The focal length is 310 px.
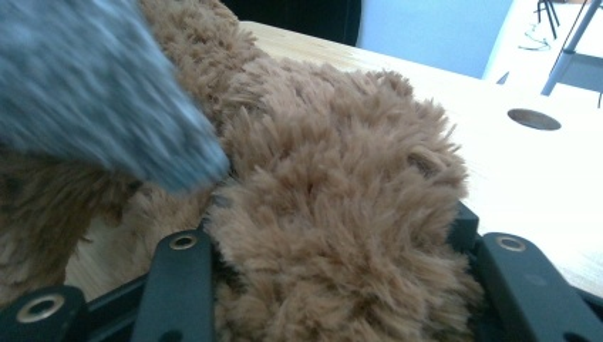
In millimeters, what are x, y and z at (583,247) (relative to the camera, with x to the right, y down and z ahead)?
(177, 47, 191)

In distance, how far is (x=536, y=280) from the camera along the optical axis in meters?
0.060

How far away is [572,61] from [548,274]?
6.049ft

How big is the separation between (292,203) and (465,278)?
4.3cm

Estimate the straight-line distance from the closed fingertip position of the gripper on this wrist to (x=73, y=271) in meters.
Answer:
0.150

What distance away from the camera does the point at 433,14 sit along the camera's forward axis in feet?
5.064

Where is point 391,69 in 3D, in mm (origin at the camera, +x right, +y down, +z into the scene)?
(130, -146, 439)

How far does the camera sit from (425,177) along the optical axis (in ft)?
0.235

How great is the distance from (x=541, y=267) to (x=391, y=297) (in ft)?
0.104

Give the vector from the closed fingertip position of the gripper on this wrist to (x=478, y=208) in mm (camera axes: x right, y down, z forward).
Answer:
(116, 18, 103)

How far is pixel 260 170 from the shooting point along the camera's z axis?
0.254 feet

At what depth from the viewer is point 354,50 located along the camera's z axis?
19.80 inches

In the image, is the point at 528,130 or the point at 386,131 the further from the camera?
the point at 528,130

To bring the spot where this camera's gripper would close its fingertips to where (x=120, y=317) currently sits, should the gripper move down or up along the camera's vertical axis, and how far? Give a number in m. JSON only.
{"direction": "down", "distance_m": 0.022}

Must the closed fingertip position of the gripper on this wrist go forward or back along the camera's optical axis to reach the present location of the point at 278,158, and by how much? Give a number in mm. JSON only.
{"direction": "back", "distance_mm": 35}

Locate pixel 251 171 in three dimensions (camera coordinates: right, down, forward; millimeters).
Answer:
(-13, 0, 79)

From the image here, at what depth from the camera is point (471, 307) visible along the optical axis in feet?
0.218

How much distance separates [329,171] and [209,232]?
0.109ft

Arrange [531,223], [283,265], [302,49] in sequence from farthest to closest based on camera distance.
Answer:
[302,49], [531,223], [283,265]

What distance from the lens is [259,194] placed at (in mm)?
75

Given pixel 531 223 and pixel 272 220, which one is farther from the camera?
pixel 531 223

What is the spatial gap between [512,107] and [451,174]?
35.6 cm

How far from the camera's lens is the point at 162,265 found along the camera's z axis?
0.212 ft

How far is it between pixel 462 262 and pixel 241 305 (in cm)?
5.2

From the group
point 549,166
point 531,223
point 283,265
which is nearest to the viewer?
point 283,265

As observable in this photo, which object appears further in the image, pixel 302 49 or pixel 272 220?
pixel 302 49

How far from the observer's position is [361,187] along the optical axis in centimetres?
7.1
